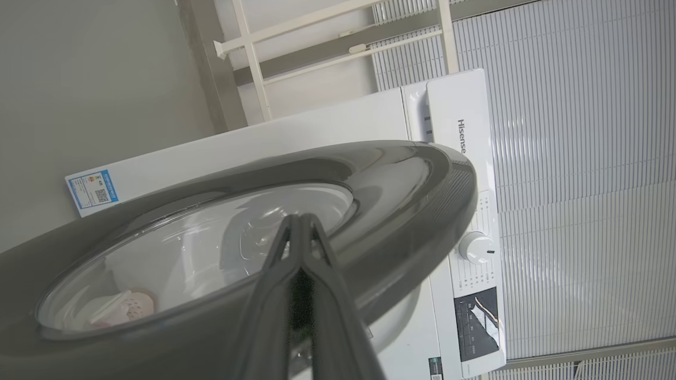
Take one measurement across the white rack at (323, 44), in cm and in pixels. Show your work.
True size ≈ 93.4 cm
Endpoints: (215, 44), (455, 44)
Size in the image = 455 - 215 = 240 px
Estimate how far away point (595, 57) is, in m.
1.25
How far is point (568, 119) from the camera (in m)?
1.36
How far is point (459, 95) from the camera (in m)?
0.43
